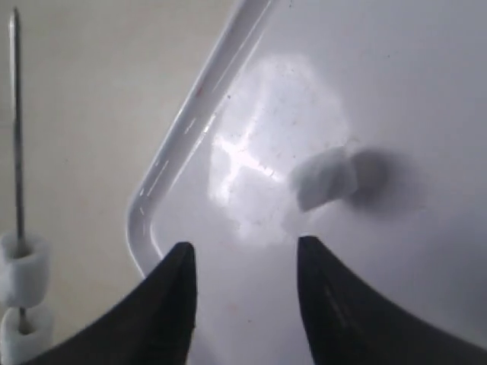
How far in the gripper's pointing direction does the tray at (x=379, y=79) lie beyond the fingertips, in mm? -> I'd say 57 mm.
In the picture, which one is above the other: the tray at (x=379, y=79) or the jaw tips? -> The tray at (x=379, y=79) appears above the jaw tips in the picture.
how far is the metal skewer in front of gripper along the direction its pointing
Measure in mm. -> That'd be 356 mm.
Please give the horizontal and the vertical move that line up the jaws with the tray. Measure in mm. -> Move the gripper 55 mm right and 53 mm up.
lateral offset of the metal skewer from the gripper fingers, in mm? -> It comes to 255 mm left.
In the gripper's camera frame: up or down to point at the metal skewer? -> That's a move up.
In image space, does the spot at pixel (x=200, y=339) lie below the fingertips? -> Yes.
